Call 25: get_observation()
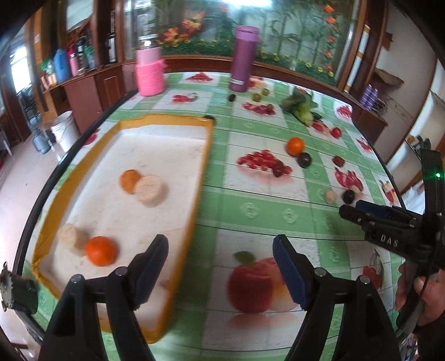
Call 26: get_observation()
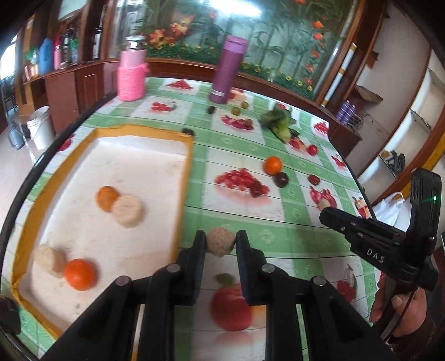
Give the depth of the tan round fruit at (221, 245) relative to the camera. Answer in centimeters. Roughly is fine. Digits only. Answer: 12
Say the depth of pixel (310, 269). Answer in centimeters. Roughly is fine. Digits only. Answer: 21
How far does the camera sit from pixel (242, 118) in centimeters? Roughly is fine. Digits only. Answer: 45
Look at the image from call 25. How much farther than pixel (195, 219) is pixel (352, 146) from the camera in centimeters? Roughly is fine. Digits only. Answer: 17
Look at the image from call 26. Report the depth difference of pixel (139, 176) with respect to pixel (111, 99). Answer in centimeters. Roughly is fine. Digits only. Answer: -12
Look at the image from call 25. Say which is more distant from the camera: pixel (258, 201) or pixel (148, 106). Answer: pixel (148, 106)
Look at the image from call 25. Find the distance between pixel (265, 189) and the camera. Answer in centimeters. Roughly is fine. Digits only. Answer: 24
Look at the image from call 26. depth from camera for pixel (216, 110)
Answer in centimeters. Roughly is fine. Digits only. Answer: 44
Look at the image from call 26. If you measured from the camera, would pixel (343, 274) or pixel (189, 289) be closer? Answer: pixel (189, 289)
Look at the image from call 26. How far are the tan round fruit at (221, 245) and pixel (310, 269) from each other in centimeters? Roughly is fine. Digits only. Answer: 18
